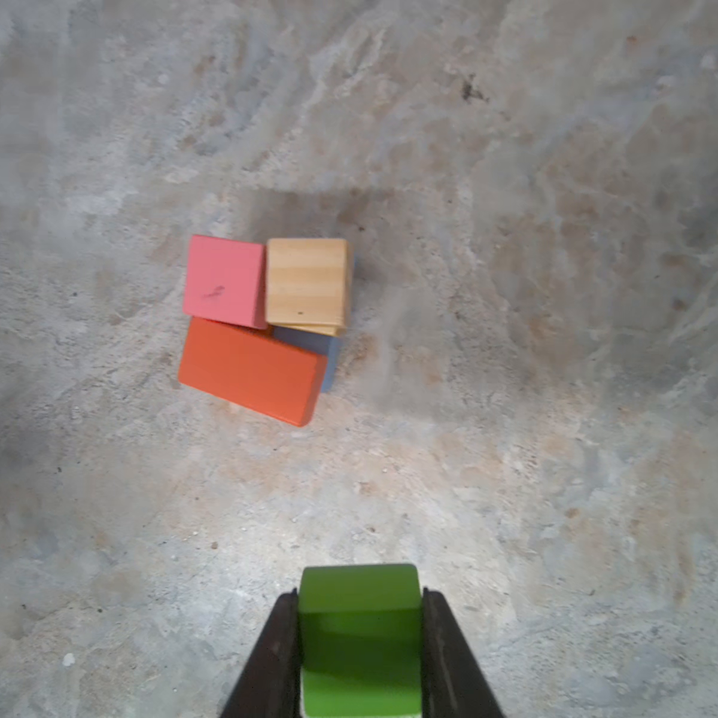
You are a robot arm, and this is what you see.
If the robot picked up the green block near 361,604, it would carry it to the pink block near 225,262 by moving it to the left in the frame.
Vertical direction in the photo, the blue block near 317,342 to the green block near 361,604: down.
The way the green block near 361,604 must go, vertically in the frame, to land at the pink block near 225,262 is up.
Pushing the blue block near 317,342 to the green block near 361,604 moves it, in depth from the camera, closer
